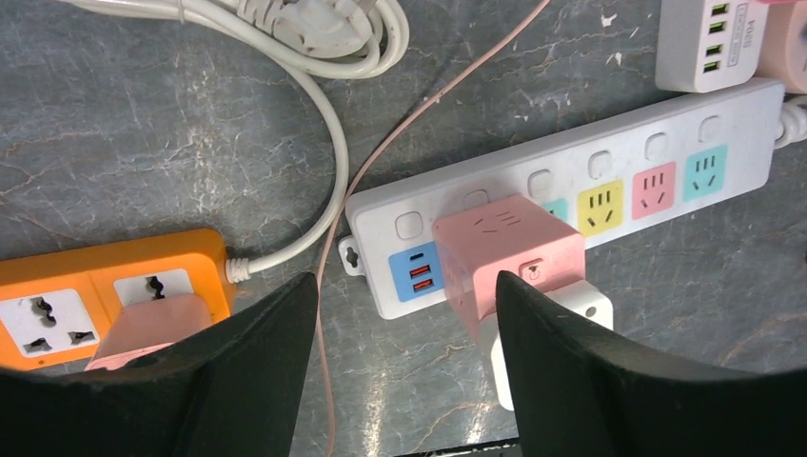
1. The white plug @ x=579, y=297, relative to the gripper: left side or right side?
right
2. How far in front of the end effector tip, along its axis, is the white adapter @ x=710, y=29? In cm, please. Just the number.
16.3
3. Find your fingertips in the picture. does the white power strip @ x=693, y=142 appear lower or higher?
higher
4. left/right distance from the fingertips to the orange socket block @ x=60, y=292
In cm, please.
left 16.5
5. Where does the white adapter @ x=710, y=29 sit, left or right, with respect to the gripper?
right
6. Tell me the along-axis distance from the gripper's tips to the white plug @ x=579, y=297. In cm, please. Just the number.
1.7
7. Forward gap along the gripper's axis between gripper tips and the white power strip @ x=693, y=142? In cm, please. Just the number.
13.2
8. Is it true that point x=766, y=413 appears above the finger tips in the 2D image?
no
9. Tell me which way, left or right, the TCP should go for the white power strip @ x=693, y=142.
right
